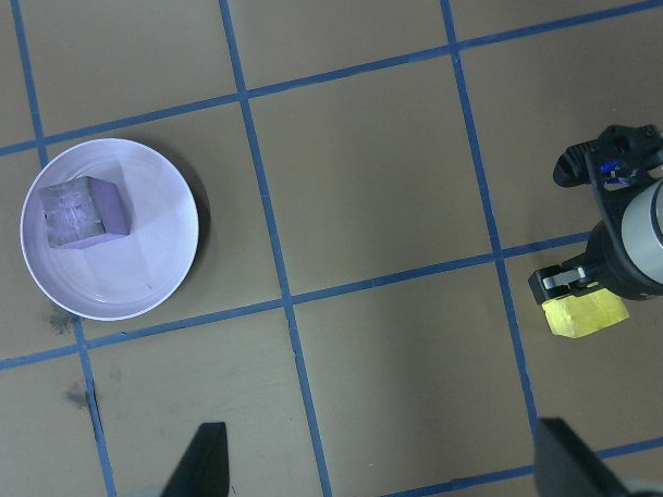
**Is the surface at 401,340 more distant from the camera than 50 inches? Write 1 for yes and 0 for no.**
0

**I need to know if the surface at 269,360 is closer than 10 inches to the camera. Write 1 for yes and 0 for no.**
0

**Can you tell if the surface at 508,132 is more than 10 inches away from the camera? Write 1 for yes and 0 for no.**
1

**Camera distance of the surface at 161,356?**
22.6 inches, roughly.

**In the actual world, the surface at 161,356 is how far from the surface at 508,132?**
roughly 18.3 inches

